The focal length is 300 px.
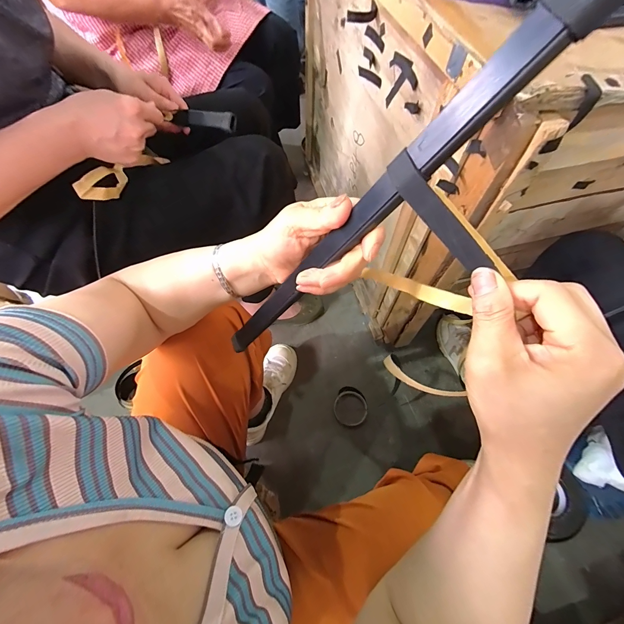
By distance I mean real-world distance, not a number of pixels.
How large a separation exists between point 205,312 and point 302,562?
1.035 ft

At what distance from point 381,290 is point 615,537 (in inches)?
27.74

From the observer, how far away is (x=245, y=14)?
767mm

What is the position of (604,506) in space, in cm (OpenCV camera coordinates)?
(62.4, 41.5, 64.7)

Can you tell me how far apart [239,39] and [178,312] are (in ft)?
2.539

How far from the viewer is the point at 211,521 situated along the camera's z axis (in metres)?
0.255

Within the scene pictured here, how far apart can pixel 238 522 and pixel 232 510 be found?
0.011 meters

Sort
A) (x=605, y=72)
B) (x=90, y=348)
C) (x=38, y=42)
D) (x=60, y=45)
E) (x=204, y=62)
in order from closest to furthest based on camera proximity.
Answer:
(x=90, y=348) < (x=605, y=72) < (x=38, y=42) < (x=60, y=45) < (x=204, y=62)

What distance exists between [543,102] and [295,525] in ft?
1.840

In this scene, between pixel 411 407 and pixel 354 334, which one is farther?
pixel 354 334

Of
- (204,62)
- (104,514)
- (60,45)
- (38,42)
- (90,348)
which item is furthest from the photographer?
(204,62)

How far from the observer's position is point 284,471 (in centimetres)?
69.2

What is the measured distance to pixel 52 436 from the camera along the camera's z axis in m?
0.173

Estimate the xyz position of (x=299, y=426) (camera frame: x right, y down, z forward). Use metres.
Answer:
(-0.030, 0.276, 0.730)

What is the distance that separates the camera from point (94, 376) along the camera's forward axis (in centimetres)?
24.0

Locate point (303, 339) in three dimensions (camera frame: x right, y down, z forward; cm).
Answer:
(-2.4, 7.7, 84.9)

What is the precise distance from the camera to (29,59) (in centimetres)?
35.0

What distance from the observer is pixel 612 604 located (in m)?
0.597

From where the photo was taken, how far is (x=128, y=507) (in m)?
0.212

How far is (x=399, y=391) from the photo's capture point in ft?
2.575

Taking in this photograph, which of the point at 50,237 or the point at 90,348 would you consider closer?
the point at 90,348

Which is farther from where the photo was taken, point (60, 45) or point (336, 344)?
point (336, 344)

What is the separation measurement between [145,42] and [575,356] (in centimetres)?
103.6
